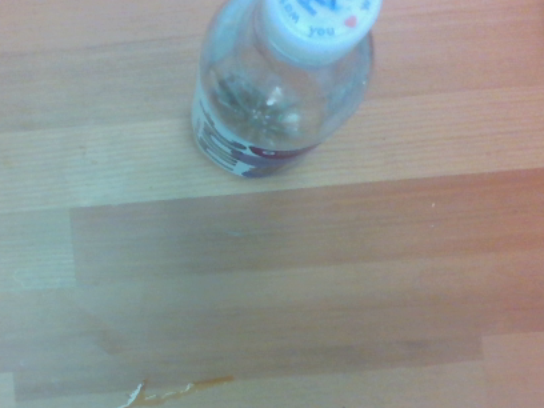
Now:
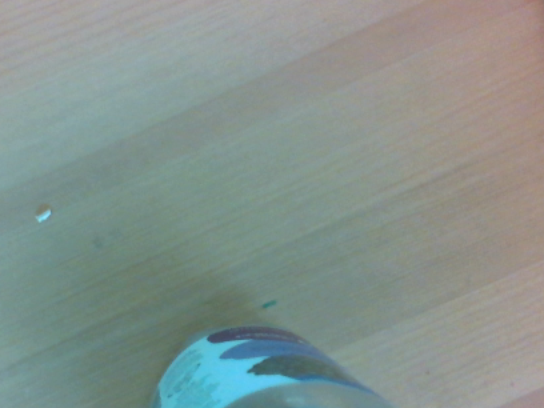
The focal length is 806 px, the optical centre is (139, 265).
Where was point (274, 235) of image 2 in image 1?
hidden
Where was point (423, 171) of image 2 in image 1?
[422, 5]
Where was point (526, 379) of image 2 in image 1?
[450, 166]
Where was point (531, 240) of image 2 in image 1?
[481, 74]
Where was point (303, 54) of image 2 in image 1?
out of view
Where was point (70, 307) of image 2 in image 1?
[164, 18]
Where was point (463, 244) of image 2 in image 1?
[434, 62]
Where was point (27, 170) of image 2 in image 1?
out of view
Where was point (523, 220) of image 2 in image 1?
[480, 59]
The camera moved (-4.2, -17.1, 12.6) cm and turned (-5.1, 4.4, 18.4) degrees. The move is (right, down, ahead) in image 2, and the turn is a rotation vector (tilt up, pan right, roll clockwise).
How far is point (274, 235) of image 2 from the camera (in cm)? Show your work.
Same point in image 1: hidden, so can't triangulate
Depth by eye: about 28.4 cm
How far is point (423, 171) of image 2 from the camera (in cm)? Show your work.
Same point in image 1: (422, 5)
Lens distortion: small
Corrected for the turn = (422, 5) rotated by (5.1, -4.4, -18.4) degrees = (256, -138)
Shift in y = -138 - 171 = -309 px
Pixels from centre = -138 - 265 = -403 px
Depth = (focal length * move down - pixels from centre * move ahead) / shift = (806 * (-17.1) - (-403) * 12.6) / (-309) = (-13782.6 - (-5077.8)) / (-309) = -8704.8 / (-309) = 28.2 cm
